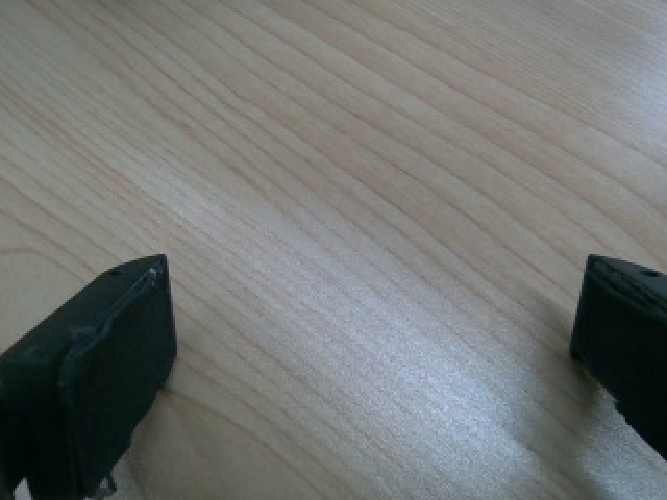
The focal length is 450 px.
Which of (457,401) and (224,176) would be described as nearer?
(457,401)

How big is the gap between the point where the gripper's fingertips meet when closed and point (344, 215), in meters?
0.017

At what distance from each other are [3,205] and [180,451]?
8.1 centimetres

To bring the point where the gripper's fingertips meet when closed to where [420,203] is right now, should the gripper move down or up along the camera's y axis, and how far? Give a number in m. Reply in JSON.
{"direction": "up", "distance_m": 0.019}

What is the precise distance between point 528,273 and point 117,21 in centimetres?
15.2

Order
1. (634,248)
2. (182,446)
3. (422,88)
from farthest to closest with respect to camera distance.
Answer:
1. (422,88)
2. (634,248)
3. (182,446)

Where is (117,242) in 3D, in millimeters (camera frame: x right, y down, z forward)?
(-54, -2, 113)

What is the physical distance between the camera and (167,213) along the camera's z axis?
11.6 centimetres

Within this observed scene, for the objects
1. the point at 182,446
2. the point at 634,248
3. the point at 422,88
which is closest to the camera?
the point at 182,446

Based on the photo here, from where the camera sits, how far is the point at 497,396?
3.75 inches

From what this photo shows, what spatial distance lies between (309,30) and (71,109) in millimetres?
78

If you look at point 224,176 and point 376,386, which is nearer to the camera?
point 376,386

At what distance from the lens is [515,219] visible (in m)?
0.115

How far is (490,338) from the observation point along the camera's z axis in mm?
101

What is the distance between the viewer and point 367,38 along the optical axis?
0.483 feet

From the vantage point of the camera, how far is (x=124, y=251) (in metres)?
0.111

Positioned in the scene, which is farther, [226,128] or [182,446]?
[226,128]

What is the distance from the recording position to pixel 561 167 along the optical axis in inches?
4.83

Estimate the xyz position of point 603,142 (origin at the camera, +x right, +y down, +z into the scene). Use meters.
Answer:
(0.076, -0.030, 0.127)

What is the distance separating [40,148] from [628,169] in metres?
0.163

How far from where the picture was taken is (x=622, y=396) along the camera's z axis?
0.075m

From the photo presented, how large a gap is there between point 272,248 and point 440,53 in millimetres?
86

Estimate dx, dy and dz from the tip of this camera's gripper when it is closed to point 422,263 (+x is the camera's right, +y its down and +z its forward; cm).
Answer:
(1.3, -0.3, -0.3)

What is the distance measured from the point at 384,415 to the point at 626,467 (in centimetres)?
4.8

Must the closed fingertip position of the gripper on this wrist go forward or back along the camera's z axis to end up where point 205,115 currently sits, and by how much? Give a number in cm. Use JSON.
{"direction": "forward", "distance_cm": 2.0}

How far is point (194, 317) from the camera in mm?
103

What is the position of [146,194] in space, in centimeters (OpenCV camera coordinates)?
(-4.9, -1.5, 11.9)
